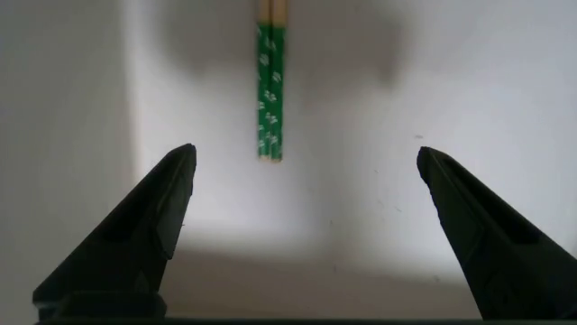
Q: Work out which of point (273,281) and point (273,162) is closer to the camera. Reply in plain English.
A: Point (273,162) is closer.
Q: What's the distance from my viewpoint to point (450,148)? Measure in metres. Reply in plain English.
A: The camera is 0.163 meters from point (450,148).
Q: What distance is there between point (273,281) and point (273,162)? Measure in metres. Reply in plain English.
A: Roughly 0.093 meters in a straight line.
